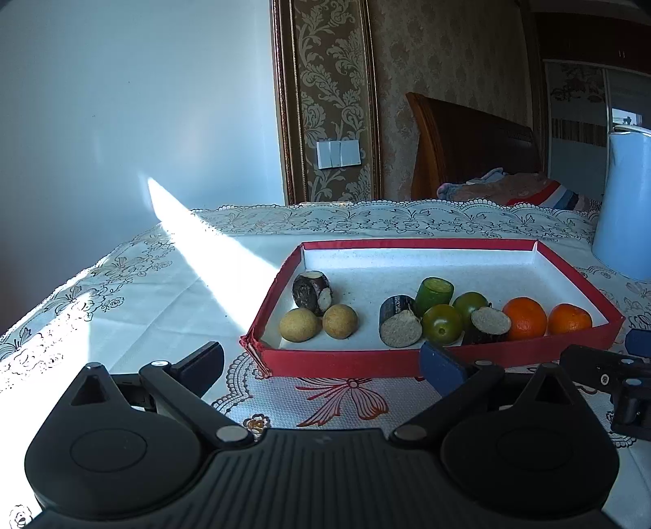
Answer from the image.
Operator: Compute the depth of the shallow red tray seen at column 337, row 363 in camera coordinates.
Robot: 19.2 cm
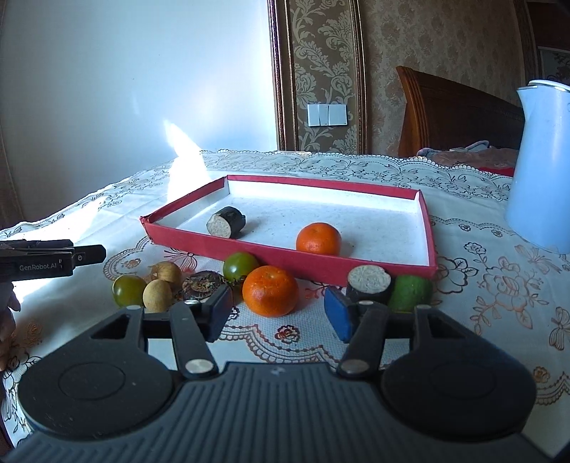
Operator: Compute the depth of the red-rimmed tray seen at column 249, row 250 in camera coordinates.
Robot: 24.2 cm
